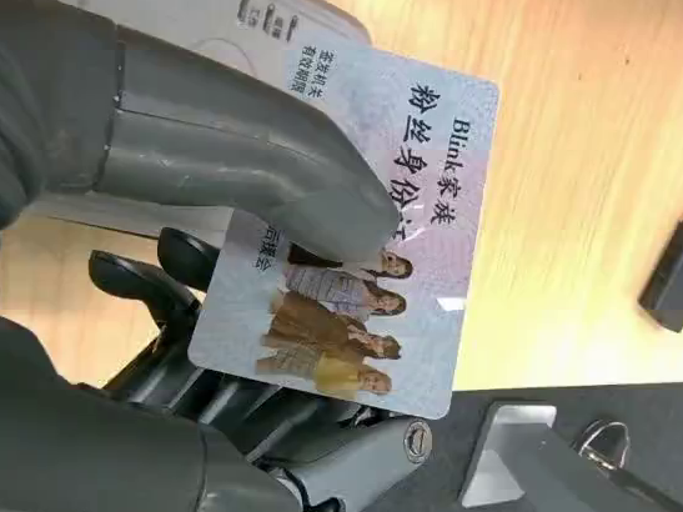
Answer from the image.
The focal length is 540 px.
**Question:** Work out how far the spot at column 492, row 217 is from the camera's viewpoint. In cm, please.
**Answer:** 27.4 cm.

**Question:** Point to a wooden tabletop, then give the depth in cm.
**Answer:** column 581, row 156, 30.1 cm

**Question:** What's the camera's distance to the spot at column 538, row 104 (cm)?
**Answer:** 27.2 cm.

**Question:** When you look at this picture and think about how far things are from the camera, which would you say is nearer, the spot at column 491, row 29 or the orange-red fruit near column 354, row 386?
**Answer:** I don't see any orange-red fruit in this image.

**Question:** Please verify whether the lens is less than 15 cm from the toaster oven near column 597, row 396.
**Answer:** This photo doesn't show any toaster oven.

